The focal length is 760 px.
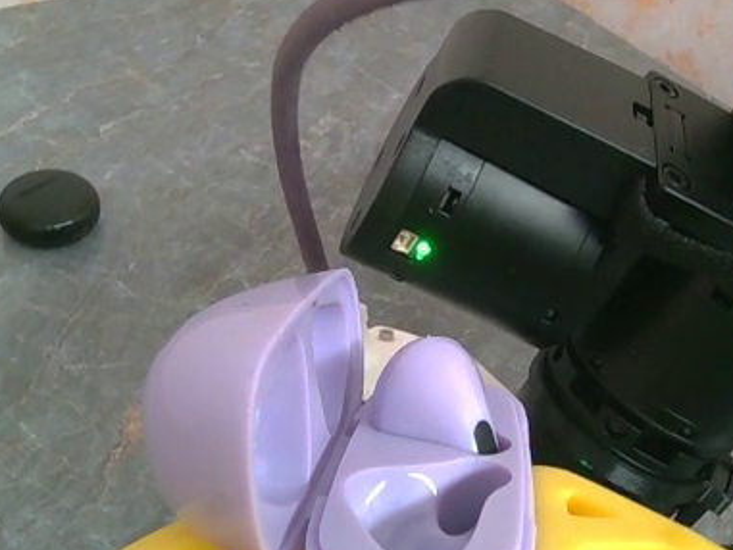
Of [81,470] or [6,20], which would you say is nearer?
[81,470]

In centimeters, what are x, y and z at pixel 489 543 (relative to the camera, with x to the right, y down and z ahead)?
(1.0, 2.2, 6.4)

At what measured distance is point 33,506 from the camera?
312mm

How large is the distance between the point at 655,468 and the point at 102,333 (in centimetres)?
26.8

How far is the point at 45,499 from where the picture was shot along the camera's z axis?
315 mm

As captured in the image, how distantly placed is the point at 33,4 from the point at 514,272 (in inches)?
19.75

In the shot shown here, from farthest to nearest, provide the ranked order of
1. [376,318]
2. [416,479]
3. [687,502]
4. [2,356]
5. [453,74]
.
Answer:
[376,318] > [2,356] > [687,502] > [453,74] > [416,479]

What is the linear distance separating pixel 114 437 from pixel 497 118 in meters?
0.249

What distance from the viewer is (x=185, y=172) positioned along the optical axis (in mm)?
458

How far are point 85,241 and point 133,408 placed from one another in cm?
10.7

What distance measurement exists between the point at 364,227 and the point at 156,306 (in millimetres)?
239

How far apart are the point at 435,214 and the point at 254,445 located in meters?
0.114

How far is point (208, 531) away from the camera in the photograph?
66 millimetres

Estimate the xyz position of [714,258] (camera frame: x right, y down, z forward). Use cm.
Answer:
(7.3, -0.3, 15.4)

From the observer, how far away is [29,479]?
31.9cm

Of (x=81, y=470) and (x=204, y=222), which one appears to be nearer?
(x=81, y=470)

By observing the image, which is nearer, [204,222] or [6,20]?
[204,222]

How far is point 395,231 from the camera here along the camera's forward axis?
173mm

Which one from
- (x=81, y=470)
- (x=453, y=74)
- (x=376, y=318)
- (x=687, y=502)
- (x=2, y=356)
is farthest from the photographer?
(x=376, y=318)

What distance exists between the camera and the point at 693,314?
17.8 cm

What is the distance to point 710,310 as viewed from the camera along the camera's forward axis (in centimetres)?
17.5

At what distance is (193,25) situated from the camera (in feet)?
1.860

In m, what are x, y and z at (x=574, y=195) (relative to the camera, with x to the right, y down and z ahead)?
(0.046, -0.018, 0.165)
